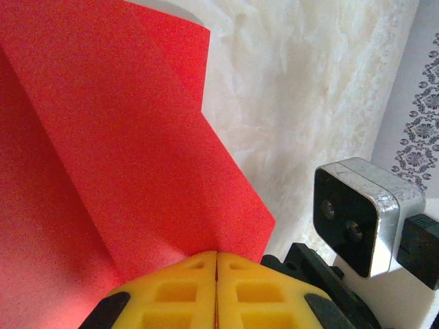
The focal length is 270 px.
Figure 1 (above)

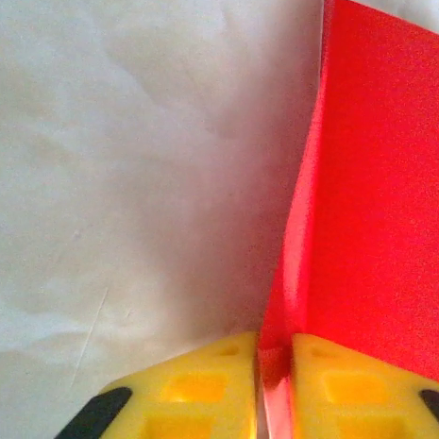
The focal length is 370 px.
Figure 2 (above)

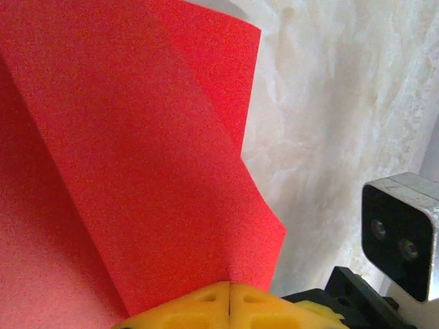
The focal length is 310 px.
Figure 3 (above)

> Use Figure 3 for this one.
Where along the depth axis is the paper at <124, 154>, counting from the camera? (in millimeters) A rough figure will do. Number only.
69
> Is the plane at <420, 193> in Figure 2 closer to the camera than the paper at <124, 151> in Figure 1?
No
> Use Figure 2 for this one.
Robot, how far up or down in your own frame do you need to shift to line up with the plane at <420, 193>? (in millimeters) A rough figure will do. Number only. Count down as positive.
-33
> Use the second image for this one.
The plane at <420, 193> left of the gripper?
No
